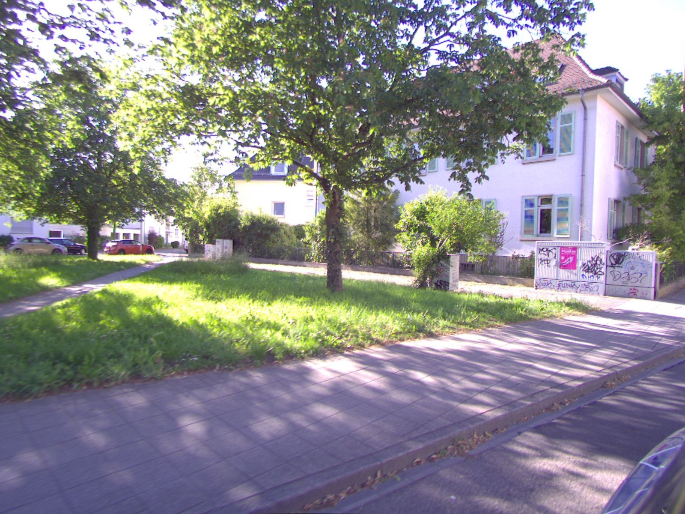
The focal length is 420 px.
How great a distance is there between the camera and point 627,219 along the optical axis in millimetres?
21101

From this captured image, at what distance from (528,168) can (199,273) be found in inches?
583

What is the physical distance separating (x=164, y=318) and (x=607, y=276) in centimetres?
1293

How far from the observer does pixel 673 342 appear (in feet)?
23.4

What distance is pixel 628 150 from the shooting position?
2075 centimetres

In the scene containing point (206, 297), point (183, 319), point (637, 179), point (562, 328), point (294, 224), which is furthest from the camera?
point (294, 224)

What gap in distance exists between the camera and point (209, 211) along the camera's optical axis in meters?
30.6

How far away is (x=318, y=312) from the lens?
7.39 metres

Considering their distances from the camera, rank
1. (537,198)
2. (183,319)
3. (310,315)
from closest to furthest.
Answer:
1. (183,319)
2. (310,315)
3. (537,198)

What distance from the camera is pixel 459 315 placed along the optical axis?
773cm

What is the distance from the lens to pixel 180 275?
14.7 metres

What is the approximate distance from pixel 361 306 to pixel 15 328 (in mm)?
5173

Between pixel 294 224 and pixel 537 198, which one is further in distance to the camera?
pixel 294 224

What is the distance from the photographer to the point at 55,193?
819 inches

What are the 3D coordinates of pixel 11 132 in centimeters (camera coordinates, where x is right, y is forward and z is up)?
(-841, 1021, 303)

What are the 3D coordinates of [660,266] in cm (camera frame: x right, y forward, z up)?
(925, 1311, -27)

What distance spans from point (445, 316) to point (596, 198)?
13.3 meters

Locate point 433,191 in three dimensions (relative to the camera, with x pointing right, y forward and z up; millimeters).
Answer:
(3932, 18752, 2743)

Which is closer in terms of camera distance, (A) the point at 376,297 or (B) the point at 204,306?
(B) the point at 204,306

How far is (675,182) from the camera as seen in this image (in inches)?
741

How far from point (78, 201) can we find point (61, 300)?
17.1 meters

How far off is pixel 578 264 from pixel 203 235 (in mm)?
25753
